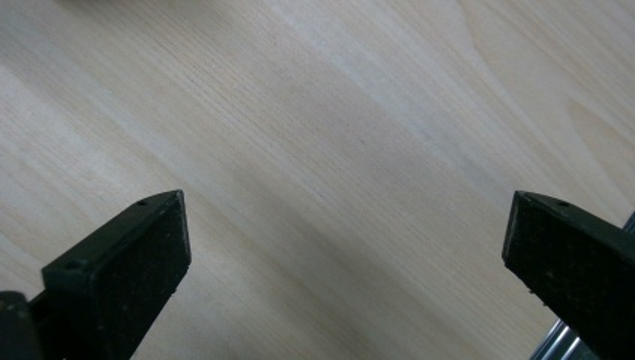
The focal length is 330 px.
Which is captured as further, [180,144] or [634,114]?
[634,114]

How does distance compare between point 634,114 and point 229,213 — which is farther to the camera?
point 634,114

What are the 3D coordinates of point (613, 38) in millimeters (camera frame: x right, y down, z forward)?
(147, -70, 160)

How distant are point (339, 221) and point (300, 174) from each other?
0.088 ft

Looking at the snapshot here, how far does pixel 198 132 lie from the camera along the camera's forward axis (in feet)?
0.46

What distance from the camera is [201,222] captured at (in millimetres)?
139

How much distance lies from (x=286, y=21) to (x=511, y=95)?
4.39 inches

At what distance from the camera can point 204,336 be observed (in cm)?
13.7

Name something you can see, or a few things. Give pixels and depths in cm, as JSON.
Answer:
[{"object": "metal strip", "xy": [559, 341], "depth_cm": 15.1}]

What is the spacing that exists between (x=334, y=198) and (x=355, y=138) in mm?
29

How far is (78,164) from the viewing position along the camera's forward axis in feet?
0.44

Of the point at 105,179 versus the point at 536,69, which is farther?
the point at 536,69

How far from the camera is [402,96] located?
0.15 metres

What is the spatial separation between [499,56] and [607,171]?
7.8 centimetres

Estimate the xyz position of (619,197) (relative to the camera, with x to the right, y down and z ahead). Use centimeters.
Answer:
(14.8, 0.9, 15.8)

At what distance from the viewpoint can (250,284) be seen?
0.459ft

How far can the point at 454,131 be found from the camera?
0.497 feet

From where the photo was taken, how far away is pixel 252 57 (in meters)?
0.14
